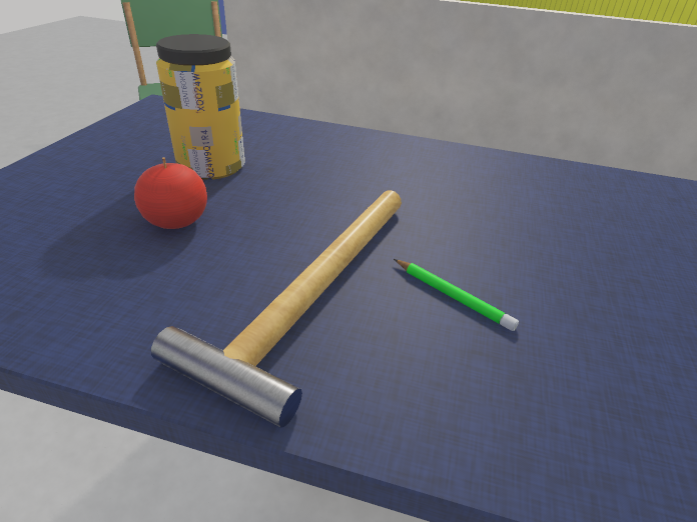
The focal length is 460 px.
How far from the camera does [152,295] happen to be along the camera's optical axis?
1.325ft

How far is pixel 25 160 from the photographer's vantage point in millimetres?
587

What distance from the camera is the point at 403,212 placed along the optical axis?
529 mm

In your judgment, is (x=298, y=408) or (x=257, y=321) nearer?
(x=298, y=408)

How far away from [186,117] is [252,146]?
142 millimetres

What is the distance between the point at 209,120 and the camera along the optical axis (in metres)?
0.52

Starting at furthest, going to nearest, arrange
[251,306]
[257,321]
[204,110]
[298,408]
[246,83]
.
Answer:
[246,83] > [204,110] > [251,306] > [257,321] > [298,408]

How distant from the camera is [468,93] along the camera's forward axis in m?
0.93

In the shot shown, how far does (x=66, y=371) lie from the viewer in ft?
1.11

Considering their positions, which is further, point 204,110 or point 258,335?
point 204,110

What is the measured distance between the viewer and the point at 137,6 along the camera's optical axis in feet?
6.85

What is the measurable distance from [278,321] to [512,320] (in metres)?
0.19

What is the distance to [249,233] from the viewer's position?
0.48m

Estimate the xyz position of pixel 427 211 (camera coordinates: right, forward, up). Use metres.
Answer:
(0.091, 0.533, 0.057)

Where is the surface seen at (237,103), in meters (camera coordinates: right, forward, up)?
(-0.129, 0.545, 0.185)

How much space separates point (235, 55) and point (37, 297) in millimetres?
791

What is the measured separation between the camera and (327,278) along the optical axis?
404 millimetres

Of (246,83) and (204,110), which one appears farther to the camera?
(246,83)

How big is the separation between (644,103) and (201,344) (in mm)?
907

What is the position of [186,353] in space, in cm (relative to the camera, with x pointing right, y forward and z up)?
(-11.1, 32.4, -6.4)

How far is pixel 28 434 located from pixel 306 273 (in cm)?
133.8

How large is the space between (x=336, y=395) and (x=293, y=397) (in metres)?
0.04

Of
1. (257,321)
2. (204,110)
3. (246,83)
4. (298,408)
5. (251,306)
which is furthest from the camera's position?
(246,83)
